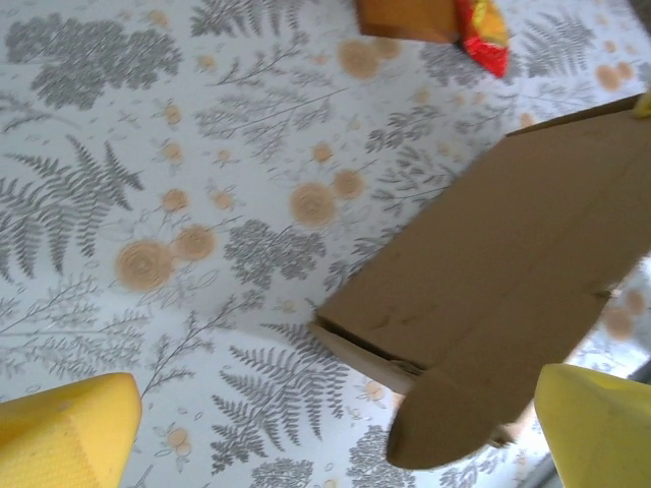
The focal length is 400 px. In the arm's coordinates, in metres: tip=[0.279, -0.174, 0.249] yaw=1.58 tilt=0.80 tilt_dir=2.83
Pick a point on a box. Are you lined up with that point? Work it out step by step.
Box: pixel (509, 264)
Going straight down, the gripper lands at: (245, 373)
Offset right in the image ≈ 0.123 m
Offset up in the image ≈ 0.056 m
Image right, in the arm's axes = (cos(yaw), sin(yaw)) = (cos(1.58), sin(1.58)) = (-0.009, 1.000)
Image up, in the arm's axes = (-sin(yaw), cos(yaw)) = (-1.000, -0.009)
Move = offset right × image right + offset up × image up = 0.123 × (-0.009, 1.000) + 0.056 × (-1.000, -0.009) = (-0.057, 0.122) m
New position = tip + move = (0.279, -0.174) + (-0.057, 0.122) = (0.222, -0.052) m
Distance to move = √((-0.057)² + 0.122²) = 0.135 m
Lined up (within 0.02 m)? 0.135 ≥ 0.02, so no
